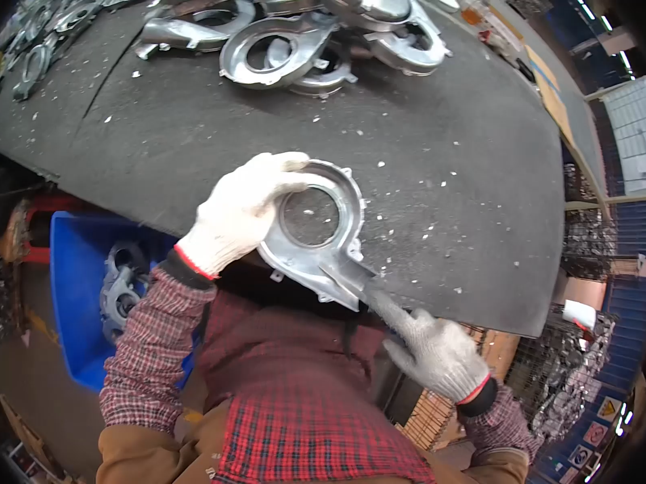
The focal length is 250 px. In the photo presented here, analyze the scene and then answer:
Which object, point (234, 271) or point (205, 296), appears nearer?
point (205, 296)

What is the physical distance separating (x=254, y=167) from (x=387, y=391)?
130.7 cm

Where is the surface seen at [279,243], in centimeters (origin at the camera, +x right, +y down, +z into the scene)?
(-5.8, 0.2, 33.4)

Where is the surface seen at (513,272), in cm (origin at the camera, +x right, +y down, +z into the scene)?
(43.0, 6.7, 43.8)

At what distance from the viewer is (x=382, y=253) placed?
36.7 centimetres

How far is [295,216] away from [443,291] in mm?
284

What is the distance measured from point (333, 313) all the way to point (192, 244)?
13.10 inches

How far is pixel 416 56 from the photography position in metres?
0.29

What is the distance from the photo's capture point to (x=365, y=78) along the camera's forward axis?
362 millimetres

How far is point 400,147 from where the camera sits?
1.232 feet

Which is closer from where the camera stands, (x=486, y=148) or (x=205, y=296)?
(x=205, y=296)

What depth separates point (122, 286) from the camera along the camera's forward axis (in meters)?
0.59

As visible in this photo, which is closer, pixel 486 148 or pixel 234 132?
pixel 234 132

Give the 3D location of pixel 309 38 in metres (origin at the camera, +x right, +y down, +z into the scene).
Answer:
(-0.017, -0.323, 0.296)

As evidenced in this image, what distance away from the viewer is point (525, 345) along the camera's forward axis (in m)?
1.31

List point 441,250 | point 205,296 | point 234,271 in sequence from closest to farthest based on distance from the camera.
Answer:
point 205,296 < point 441,250 < point 234,271

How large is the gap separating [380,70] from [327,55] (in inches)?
4.10

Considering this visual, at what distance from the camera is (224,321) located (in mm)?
457

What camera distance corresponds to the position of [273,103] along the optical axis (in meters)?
0.33

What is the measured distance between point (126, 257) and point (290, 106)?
0.73 metres

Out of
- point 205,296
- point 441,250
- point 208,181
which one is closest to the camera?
point 205,296

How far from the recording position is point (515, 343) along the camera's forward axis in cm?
131.0

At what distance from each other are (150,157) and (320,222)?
0.908ft
